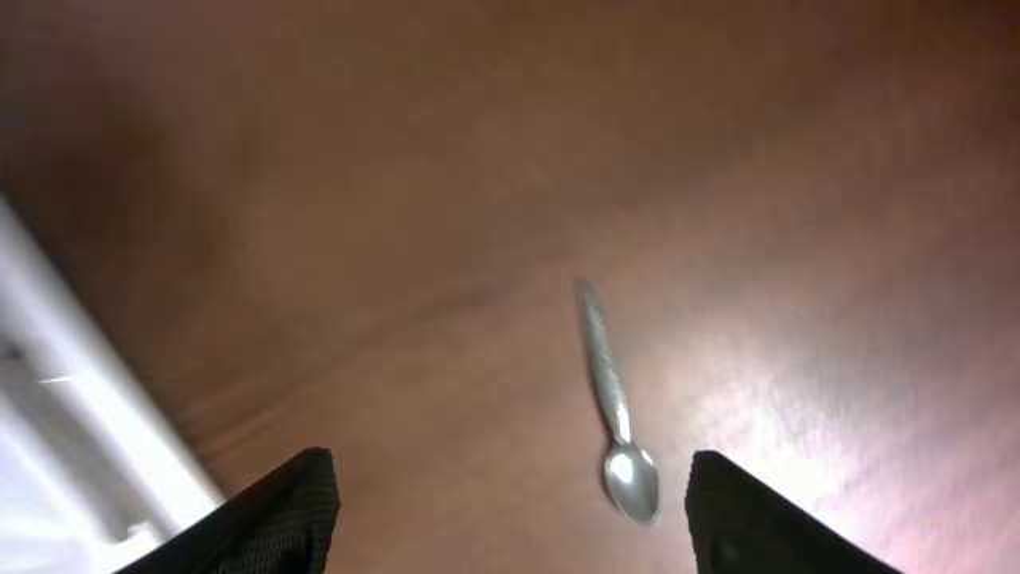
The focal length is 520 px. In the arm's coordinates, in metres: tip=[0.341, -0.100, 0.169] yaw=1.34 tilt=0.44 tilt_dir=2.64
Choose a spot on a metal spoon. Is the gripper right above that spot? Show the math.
Metal spoon: at (631, 475)
Where the gripper would land: (464, 349)
Gap right in the image ≈ 0.090 m
Gap up in the image ≈ -0.069 m
Image right, in the arm's axes = (cos(yaw), sin(yaw)) = (cos(1.34), sin(1.34)) = (0.229, 0.973)
Image up, in the arm's axes = (-sin(yaw), cos(yaw)) = (-0.973, 0.229)
Move = gap right * image right + gap up * image up = 0.090 * (0.229, 0.973) + (-0.069) * (-0.973, 0.229) = (0.088, 0.072) m
Target = tip + move = (0.341, -0.100) + (0.088, 0.072) = (0.429, -0.028) m
Distance to move = sqrt(0.088^2 + 0.072^2) = 0.114 m
Lined up (within 0.02 m)? 0.114 >= 0.02, so no
